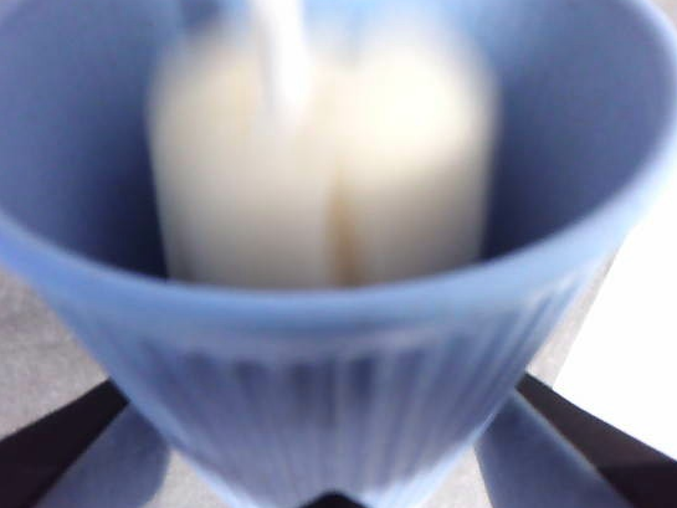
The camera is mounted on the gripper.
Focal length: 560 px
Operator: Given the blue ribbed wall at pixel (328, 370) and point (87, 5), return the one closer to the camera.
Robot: the blue ribbed wall at pixel (328, 370)
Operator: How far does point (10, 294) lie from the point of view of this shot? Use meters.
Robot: ~0.168 m
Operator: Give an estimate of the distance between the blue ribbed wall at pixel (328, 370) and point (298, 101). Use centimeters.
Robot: ~6.4 cm
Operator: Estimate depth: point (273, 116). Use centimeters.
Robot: ~10.5 cm
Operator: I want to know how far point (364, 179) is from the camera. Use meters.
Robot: ~0.109 m
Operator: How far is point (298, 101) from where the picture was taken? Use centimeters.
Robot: ~10.4 cm
